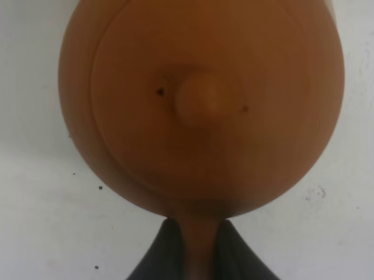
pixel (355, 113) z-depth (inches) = 6.9
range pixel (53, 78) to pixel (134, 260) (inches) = 4.9
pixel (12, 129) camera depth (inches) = 7.4
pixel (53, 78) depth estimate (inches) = 6.9
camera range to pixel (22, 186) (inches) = 8.1
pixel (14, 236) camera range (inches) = 8.8
